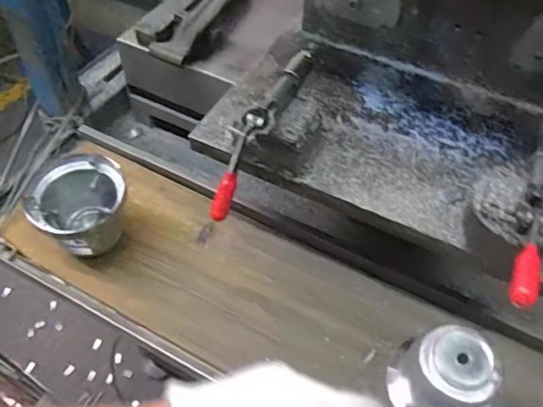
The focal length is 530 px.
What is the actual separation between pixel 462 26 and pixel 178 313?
1.285 ft

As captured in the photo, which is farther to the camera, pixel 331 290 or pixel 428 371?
pixel 331 290

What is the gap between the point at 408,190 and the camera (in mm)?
446

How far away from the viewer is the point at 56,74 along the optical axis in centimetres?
58.3

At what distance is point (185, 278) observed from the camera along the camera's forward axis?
1.779 feet

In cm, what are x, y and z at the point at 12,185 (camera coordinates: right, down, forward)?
(-28.9, -2.0, 58.5)

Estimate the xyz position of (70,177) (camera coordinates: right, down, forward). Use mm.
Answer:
(-195, -25, 510)

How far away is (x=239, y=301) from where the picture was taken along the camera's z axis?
52.8cm

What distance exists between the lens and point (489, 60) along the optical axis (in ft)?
1.69

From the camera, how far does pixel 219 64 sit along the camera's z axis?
24.79 inches

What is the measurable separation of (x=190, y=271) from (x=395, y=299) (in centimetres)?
20.9

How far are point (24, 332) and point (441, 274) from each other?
41.94 inches

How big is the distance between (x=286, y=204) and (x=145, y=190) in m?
0.19

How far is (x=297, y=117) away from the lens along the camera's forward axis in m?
0.44

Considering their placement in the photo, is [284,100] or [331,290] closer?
[284,100]

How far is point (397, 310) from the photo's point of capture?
0.51 meters

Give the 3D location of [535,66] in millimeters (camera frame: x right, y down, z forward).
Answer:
(241, -125, 479)

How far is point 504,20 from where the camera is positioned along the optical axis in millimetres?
490

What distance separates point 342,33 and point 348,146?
15.5cm

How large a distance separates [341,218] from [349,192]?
22.8 cm

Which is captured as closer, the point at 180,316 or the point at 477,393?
the point at 477,393
